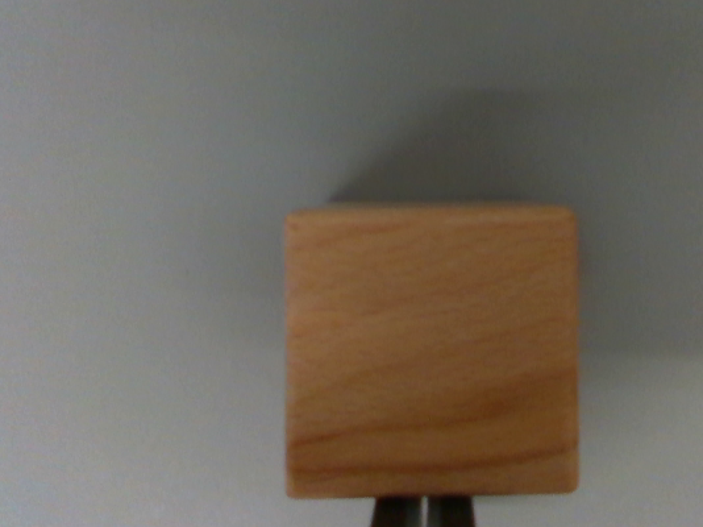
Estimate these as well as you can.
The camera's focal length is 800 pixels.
### Determine the physical width of the light wooden cube located at (432, 349). (in mm) Don't use digits.
forty-two millimetres

